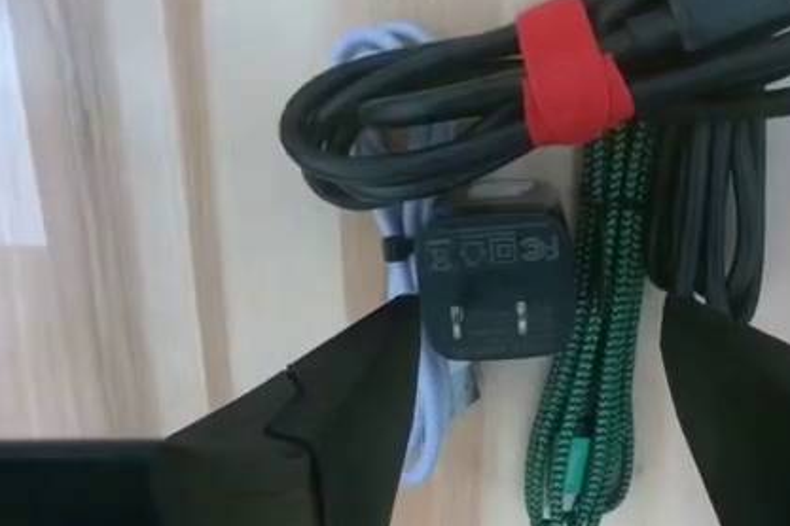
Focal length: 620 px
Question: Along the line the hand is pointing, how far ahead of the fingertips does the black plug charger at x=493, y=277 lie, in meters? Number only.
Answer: 0.013

